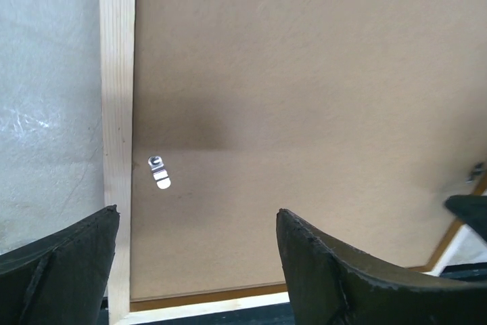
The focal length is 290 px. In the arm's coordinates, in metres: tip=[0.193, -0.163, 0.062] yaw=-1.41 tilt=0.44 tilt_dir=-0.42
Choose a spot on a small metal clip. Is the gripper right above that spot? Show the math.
Small metal clip: at (155, 162)
Going straight down, the gripper lands at: (181, 167)
Error right in the image: about -0.016 m
Error up in the image: about 0.006 m
Image right, in the arm's axes = (cos(yaw), sin(yaw)) = (cos(-1.41), sin(-1.41)) = (0.160, -0.987)
Image up, in the arm's axes = (-sin(yaw), cos(yaw)) = (0.987, 0.160)
Move = error right * image right + error up * image up = -0.016 * (0.160, -0.987) + 0.006 * (0.987, 0.160) = (0.003, 0.017) m
Goal = tip + move = (0.193, -0.163) + (0.003, 0.017) = (0.196, -0.146) m
Length of the move = sqrt(0.003^2 + 0.017^2) = 0.017 m
Lined up (within 0.02 m)? 0.017 < 0.02, so yes
